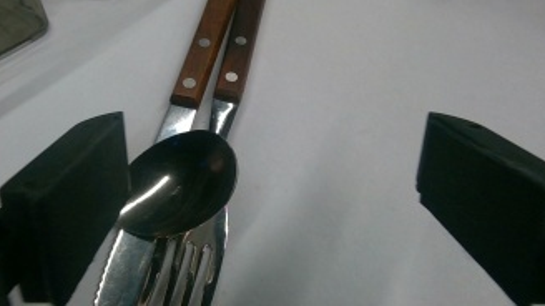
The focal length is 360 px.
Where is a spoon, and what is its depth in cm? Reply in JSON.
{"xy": [183, 172], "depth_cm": 12.9}
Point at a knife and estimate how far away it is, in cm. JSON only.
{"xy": [127, 266], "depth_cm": 11.9}
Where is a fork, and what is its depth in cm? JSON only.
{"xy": [188, 256], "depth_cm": 12.3}
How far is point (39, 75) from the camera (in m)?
0.17
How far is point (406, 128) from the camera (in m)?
0.18
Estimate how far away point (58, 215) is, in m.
0.06
